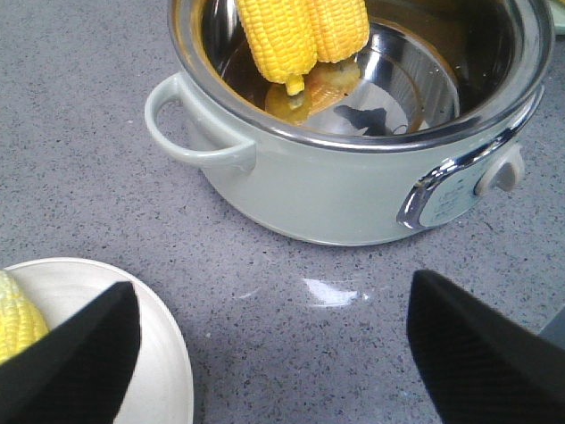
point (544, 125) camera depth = 40.6 centimeters
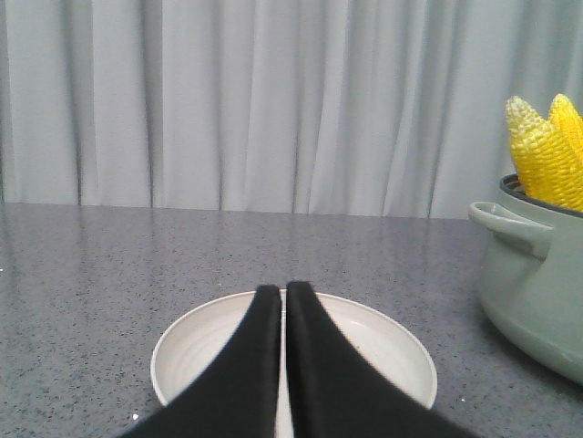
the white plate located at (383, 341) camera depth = 36.5 centimeters
